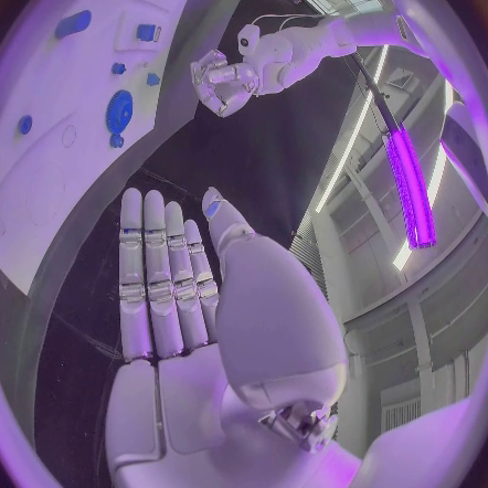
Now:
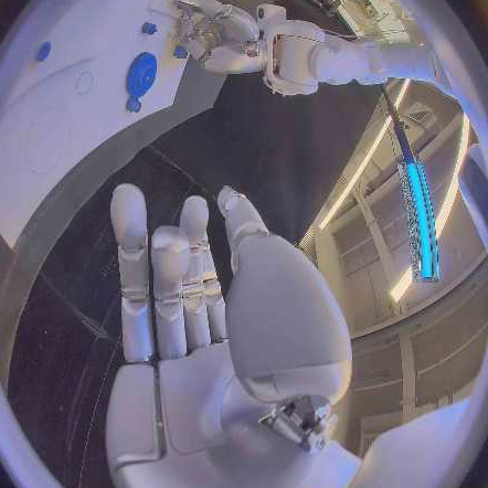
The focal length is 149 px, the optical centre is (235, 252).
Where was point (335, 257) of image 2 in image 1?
[335, 238]
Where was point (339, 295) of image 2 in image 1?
[344, 274]
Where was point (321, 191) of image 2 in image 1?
[312, 176]
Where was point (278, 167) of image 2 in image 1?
[266, 161]
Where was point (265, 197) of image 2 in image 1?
[257, 193]
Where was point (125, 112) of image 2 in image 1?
[110, 149]
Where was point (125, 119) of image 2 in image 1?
[111, 155]
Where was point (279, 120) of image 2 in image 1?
[261, 116]
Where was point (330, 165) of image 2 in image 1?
[317, 148]
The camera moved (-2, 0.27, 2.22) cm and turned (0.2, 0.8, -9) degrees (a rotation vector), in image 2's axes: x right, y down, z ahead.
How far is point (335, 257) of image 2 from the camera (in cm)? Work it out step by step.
Match in image 1: (335, 238)
Lens distortion: too large to triangulate
Estimated depth ≈ 237.6 cm
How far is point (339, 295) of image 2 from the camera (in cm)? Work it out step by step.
Match in image 1: (344, 274)
Lens distortion: too large to triangulate
Estimated depth ≈ 197.0 cm
